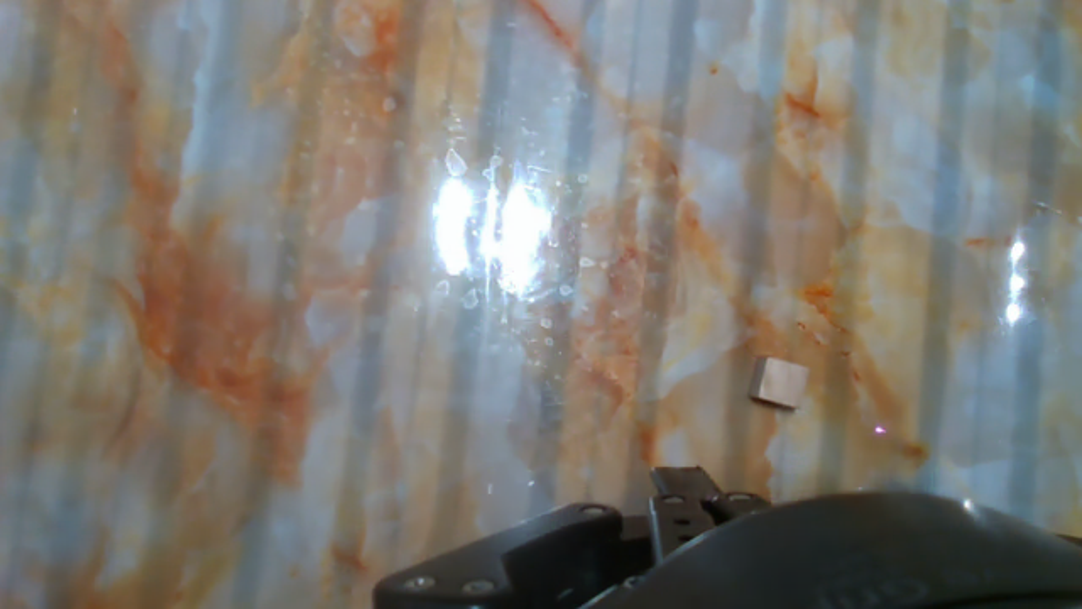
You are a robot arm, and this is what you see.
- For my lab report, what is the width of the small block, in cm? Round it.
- 2 cm
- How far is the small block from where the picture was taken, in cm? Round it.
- 35 cm
